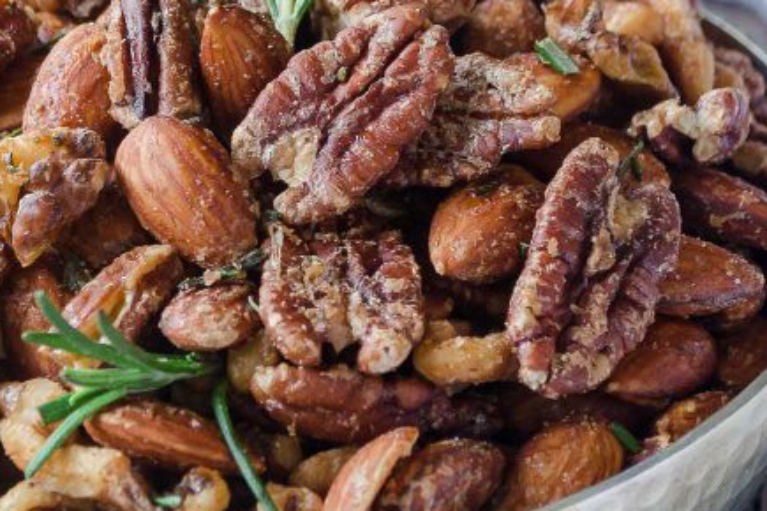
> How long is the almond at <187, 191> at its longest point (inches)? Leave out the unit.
0.8
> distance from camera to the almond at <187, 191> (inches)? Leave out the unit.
12.2
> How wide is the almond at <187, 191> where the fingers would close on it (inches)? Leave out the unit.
0.5
